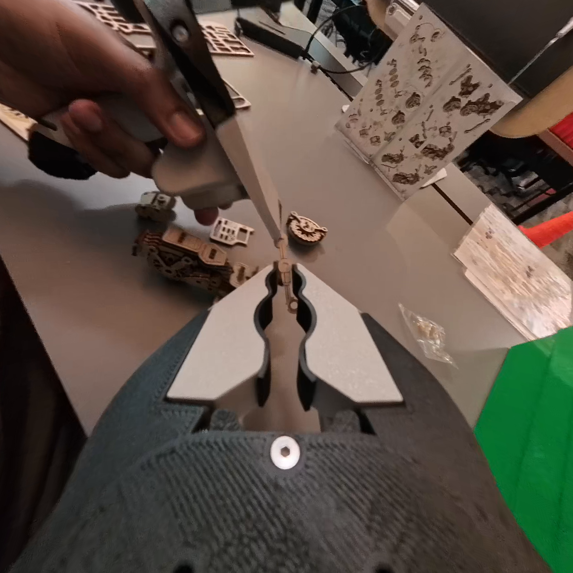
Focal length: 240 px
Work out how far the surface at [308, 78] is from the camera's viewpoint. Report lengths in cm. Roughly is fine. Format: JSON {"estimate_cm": 48}
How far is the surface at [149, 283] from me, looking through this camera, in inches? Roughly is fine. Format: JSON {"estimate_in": 7}
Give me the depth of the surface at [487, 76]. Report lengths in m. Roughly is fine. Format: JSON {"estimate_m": 0.30}
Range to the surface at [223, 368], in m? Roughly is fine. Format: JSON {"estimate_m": 0.07}
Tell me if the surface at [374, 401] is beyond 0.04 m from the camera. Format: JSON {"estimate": true}
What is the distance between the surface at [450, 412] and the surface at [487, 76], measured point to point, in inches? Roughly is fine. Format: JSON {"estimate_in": 17}
